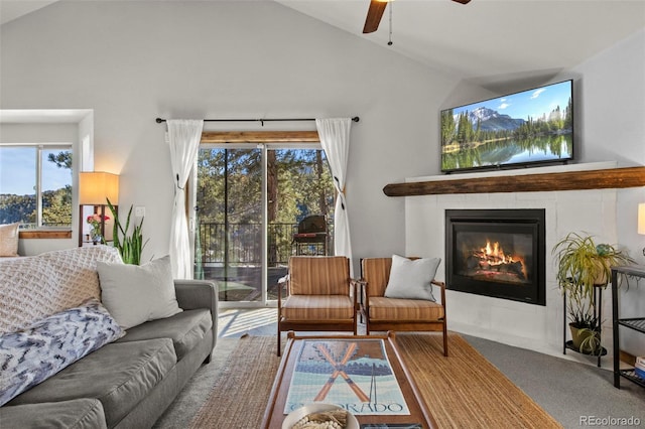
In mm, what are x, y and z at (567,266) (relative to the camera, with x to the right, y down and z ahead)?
(1941, 411, 2834)

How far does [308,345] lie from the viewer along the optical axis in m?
2.16

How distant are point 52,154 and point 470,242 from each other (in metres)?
5.36

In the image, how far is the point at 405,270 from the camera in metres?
3.35

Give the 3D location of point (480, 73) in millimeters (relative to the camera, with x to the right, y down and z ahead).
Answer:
(1753, -1574, 3982)

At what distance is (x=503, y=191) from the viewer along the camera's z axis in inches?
136

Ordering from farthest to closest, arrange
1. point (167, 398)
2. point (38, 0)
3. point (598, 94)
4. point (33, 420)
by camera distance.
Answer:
point (38, 0), point (598, 94), point (167, 398), point (33, 420)

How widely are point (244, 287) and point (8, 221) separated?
3.31m

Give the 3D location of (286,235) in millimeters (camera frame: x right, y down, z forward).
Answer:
(-443, 256, 4434)

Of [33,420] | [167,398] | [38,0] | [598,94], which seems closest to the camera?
[33,420]

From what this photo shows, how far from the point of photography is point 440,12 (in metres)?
3.30

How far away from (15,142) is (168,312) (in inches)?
160

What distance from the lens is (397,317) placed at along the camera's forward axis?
2.95 metres

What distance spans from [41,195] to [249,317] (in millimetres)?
3299

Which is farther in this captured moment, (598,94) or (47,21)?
(47,21)

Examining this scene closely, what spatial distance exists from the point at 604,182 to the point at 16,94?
20.0ft

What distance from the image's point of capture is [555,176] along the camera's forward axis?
3.07 m

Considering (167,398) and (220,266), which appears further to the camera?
(220,266)

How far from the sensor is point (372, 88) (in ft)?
14.1

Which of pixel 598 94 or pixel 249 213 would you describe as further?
pixel 249 213

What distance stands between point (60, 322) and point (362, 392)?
5.08ft

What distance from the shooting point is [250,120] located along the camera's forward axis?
4254 mm

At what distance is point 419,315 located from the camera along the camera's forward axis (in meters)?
2.94
